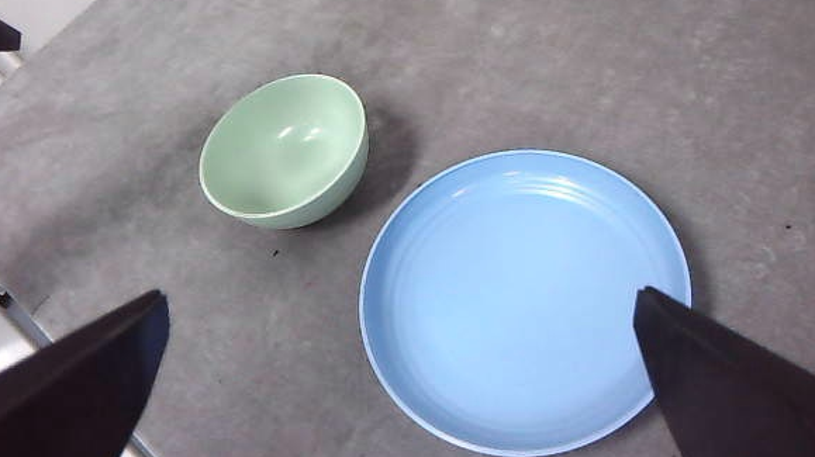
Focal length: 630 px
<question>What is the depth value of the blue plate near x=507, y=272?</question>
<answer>roughly 41.8 centimeters</answer>
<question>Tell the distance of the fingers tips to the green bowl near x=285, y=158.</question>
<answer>roughly 43.7 centimeters</answer>
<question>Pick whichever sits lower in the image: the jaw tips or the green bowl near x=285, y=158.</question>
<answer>the jaw tips</answer>
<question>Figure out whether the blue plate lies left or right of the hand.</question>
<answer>right</answer>
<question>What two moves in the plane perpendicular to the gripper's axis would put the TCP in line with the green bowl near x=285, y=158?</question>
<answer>left 10.0 centimeters; down 12.7 centimeters</answer>
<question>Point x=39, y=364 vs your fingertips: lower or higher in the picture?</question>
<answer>lower</answer>
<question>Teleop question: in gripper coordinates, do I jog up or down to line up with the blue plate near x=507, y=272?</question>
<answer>down</answer>
